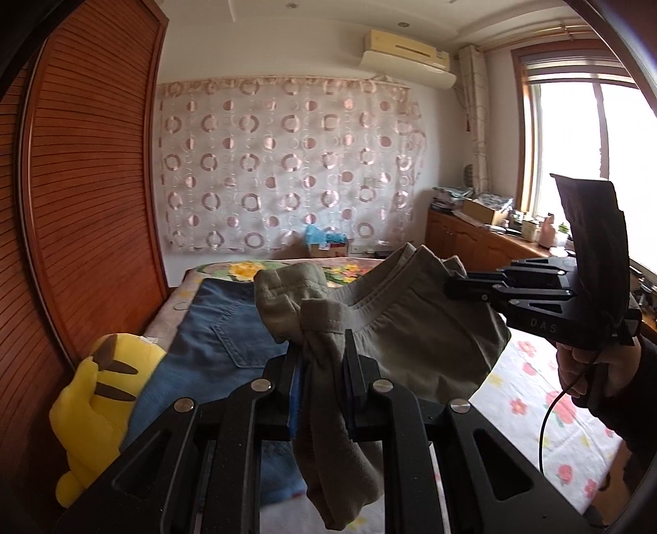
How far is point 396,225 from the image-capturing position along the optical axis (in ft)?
6.610

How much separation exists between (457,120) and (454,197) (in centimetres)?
80.2

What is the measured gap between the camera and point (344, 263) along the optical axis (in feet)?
4.408

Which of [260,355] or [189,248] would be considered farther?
[189,248]

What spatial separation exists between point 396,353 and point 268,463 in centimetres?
12.2

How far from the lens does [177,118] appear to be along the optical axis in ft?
4.500

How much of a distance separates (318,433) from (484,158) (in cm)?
228.5

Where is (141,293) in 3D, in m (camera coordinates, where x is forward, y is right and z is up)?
(0.785, -0.681, -0.061)

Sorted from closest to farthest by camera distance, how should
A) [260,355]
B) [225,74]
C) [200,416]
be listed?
[200,416] → [260,355] → [225,74]

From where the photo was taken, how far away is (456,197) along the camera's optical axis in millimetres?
1735

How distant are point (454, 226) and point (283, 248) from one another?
133.2 cm

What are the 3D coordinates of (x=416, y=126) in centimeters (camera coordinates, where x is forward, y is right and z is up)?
(172.4, 77.3, 123.6)

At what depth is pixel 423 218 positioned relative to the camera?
6.722 feet

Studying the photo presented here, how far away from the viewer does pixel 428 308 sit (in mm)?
173

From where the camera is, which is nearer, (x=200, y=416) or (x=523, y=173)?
(x=200, y=416)

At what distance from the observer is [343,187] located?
6.029ft

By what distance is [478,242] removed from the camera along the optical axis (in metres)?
1.517

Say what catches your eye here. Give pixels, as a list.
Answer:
- yellow plush toy (95, 403)
